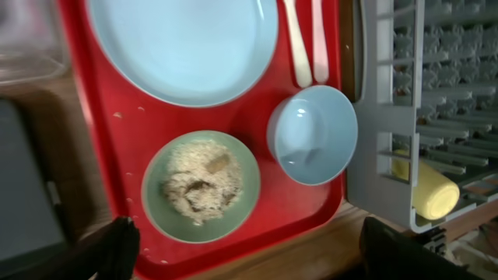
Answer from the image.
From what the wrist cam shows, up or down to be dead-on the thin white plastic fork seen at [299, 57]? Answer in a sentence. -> That's a move up.
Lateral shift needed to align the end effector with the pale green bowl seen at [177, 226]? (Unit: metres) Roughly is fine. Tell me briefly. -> Close to 0.08 m left.
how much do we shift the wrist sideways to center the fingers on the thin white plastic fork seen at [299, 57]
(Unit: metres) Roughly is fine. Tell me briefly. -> 0.06 m right, roughly.
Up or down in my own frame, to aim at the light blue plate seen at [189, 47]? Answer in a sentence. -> Shift up, then it points at the light blue plate seen at [189, 47].
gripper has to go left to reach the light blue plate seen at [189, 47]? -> Yes
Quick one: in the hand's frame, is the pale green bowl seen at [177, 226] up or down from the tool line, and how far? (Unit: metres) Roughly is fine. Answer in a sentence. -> The TCP, moving up or down in gripper coordinates to center on the pale green bowl seen at [177, 226], needs to go 0.12 m down.
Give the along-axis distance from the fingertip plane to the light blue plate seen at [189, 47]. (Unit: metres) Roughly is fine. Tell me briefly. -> 0.22 m along the approach axis.
